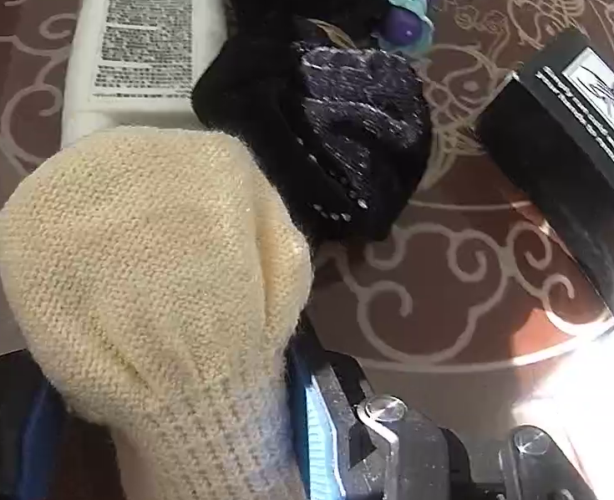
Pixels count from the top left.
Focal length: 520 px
> How far is the spot at (362, 65) located from the spot at (126, 117) (millimeters)? Just the number.
64
> Point to the white bottle, then give the depth in millimeters. Don't guess: give 'absent' if it isn't shown.
(146, 27), 142 mm
> Where along the depth axis is the cream knit sock near (150, 269), counting from the camera (millimeters)? Just the number. Don't guess: give 'absent' if it isn't shown.
83
